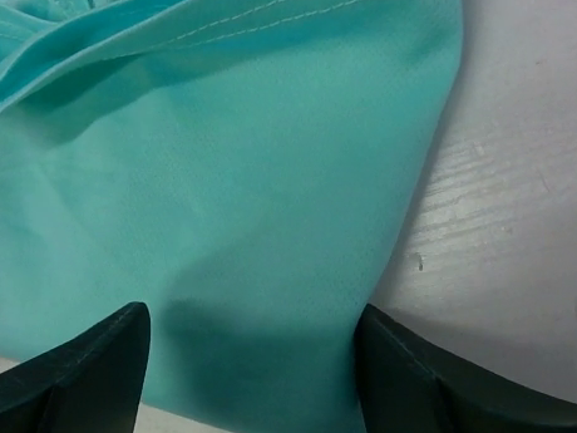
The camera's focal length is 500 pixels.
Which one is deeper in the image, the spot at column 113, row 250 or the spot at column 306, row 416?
The spot at column 113, row 250
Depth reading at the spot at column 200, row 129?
Approx. 16.0cm
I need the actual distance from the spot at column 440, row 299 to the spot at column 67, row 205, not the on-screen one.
Approx. 13.4cm
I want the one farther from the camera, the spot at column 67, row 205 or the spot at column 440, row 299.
The spot at column 67, row 205
